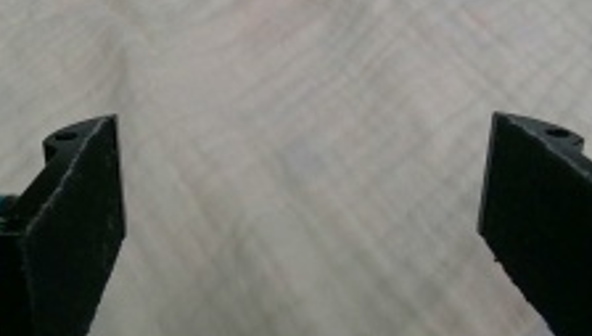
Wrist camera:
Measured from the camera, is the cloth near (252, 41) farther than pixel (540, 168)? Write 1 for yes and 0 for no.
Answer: 1
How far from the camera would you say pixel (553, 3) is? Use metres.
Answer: 0.200 m
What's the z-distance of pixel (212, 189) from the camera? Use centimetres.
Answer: 16.8 cm
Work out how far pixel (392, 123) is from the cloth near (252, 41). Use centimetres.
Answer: 5.8 cm
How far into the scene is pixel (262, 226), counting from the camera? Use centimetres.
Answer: 16.1 cm
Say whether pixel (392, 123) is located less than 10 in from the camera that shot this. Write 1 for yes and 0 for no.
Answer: 1
